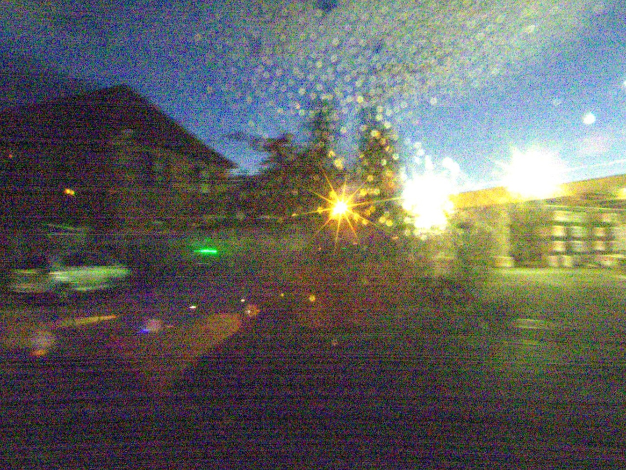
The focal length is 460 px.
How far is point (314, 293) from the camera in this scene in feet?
29.5

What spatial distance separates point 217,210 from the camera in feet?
92.3

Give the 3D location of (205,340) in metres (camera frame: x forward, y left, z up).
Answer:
(8.07, 1.91, -1.80)

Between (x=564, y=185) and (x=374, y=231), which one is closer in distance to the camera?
(x=374, y=231)

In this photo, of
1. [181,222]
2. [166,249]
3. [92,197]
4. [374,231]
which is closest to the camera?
[374,231]

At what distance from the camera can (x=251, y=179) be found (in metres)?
26.1

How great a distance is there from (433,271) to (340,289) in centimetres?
610

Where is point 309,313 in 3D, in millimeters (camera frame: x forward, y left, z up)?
(9112, 82, -1505)

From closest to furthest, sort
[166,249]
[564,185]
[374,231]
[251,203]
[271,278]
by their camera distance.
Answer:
[374,231]
[271,278]
[166,249]
[251,203]
[564,185]

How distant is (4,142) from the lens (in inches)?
884

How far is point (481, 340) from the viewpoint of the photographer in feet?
26.8

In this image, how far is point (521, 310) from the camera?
10897mm

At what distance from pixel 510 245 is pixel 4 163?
50.1m

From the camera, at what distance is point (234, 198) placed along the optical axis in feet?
90.8

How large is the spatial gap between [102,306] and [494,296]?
11345 millimetres

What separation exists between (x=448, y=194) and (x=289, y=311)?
5409 cm

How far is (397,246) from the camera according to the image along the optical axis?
41.2 feet

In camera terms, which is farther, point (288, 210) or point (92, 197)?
point (288, 210)

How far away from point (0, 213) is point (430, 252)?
21567 millimetres

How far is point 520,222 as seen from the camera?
5522cm

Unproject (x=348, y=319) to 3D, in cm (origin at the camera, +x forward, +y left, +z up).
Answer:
(893, -69, -158)

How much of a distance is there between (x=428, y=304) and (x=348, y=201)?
337 centimetres

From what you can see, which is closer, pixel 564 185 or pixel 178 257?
pixel 178 257
